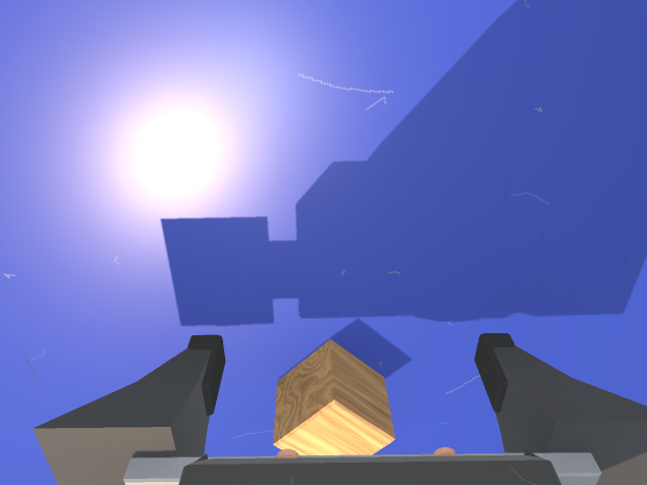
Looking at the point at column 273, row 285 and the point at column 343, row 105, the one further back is the point at column 273, row 285.
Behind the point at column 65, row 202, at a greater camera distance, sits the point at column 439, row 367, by four centimetres.
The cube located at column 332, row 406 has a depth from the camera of fifteen centimetres.
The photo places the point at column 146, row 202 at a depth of fourteen centimetres.
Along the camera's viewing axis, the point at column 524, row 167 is fourteen centimetres out.
